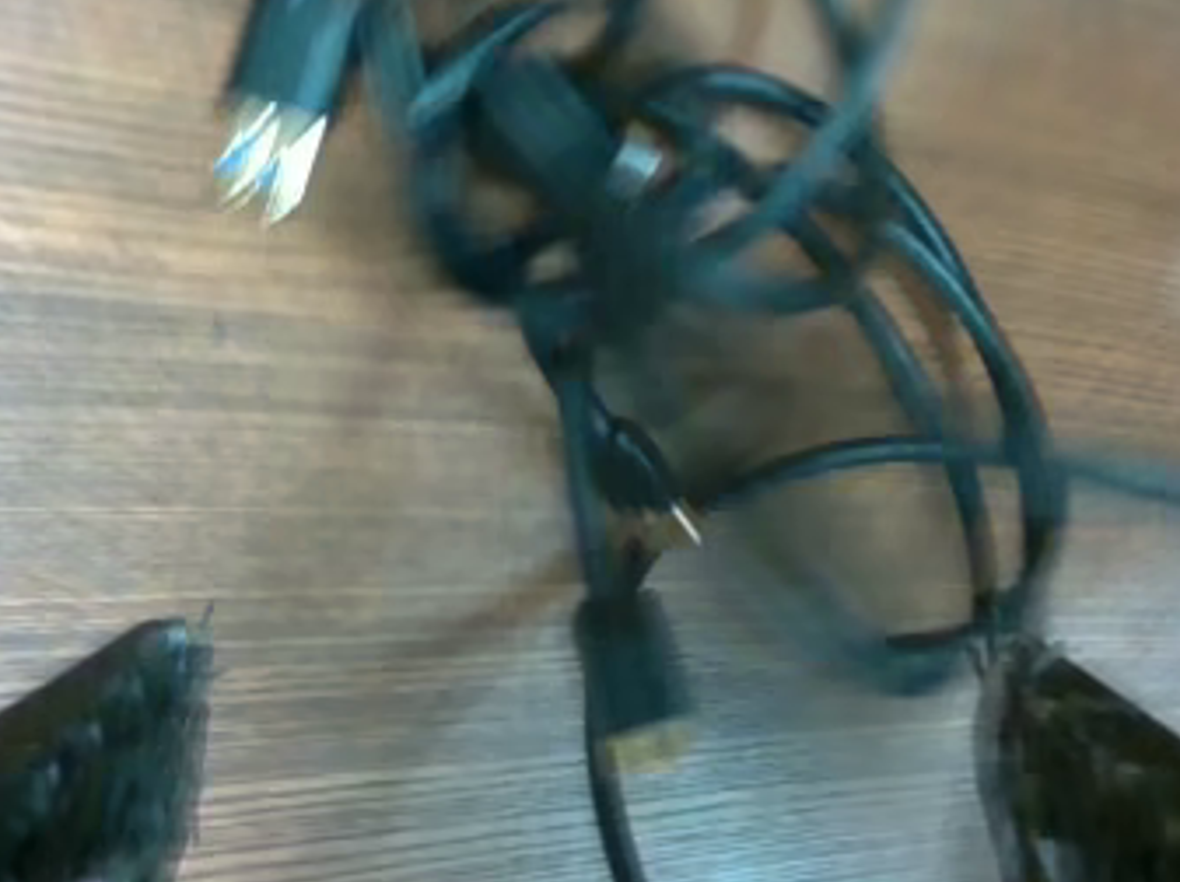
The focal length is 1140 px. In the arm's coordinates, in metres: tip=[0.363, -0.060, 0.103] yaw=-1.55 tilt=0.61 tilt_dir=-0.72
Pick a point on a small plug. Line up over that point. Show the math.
Small plug: pixel (625, 645)
Going straight down, the gripper lands at: (316, 461)
Offset right in the picture ≈ 0.063 m
Offset up in the picture ≈ -0.042 m
Picture right, in the arm's axes = (cos(yaw), sin(yaw)) = (cos(-1.55), sin(-1.55)) = (0.021, -1.000)
Picture up, in the arm's axes = (-sin(yaw), cos(yaw)) = (1.000, 0.021)
Move = offset right × picture right + offset up × picture up = 0.063 × (0.021, -1.000) + (-0.042) × (1.000, 0.021) = (-0.041, -0.064) m
New position = tip + move = (0.363, -0.060) + (-0.041, -0.064) = (0.322, -0.124) m
Distance to move = √((-0.041)² + (-0.064)²) = 0.076 m
Lined up to begin with (within 0.02 m)? 0.076 ≥ 0.02, so no
